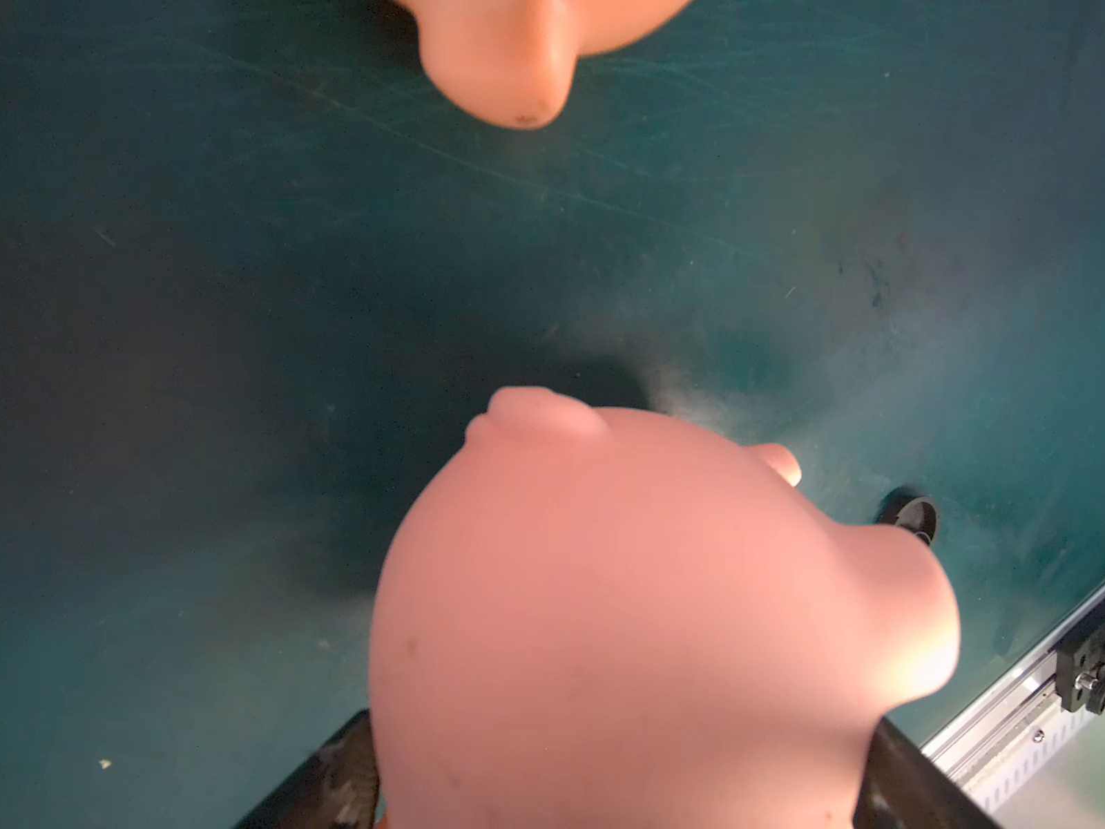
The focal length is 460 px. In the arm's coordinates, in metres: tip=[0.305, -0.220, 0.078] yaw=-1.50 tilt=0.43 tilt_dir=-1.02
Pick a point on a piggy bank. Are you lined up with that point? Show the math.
Piggy bank: pixel (501, 50)
Going straight down, the gripper lands at: (535, 542)
Offset right in the picture ≈ -0.011 m
Offset up in the picture ≈ 0.109 m
Picture right, in the arm's axes = (cos(yaw), sin(yaw)) = (cos(-1.50), sin(-1.50)) = (0.071, -0.997)
Picture up, in the arm's axes = (-sin(yaw), cos(yaw)) = (0.997, 0.071)
Move = offset right * picture right + offset up * picture up = -0.011 * (0.071, -0.997) + 0.109 * (0.997, 0.071) = (0.108, 0.019) m
Goal = tip + move = (0.305, -0.220) + (0.108, 0.019) = (0.413, -0.201) m
Distance to move = sqrt(0.108^2 + 0.019^2) = 0.110 m
Lined up (within 0.02 m)? 0.110 >= 0.02, so no
